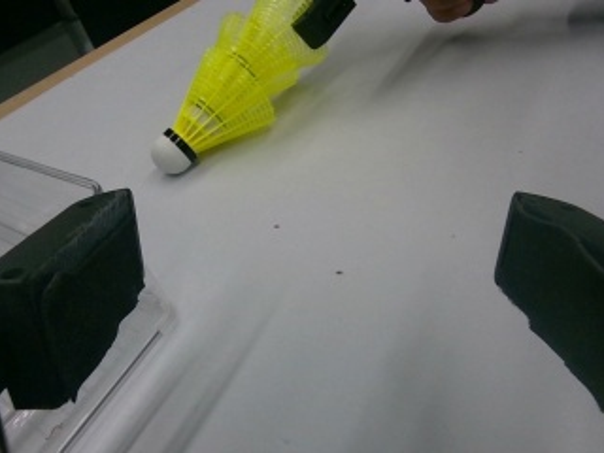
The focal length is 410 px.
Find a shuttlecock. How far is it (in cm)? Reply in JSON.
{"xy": [253, 63], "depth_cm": 26.6}
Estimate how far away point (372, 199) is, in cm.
22.9
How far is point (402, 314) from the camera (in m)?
0.176
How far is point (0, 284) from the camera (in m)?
0.063
